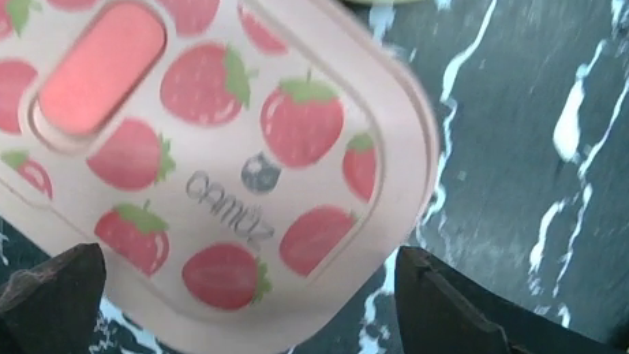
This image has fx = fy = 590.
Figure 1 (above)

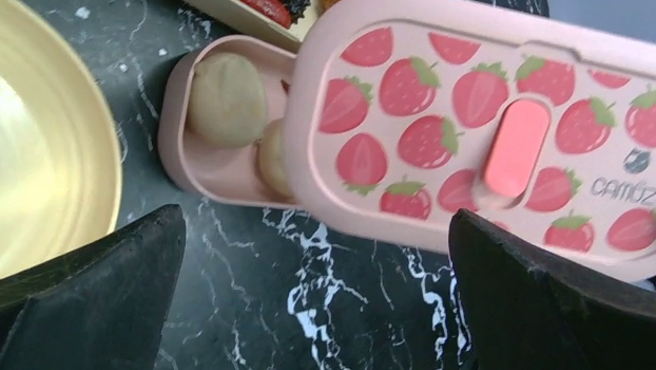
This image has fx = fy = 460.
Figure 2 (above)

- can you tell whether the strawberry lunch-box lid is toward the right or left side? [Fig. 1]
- left
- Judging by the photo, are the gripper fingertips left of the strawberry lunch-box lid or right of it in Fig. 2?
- left
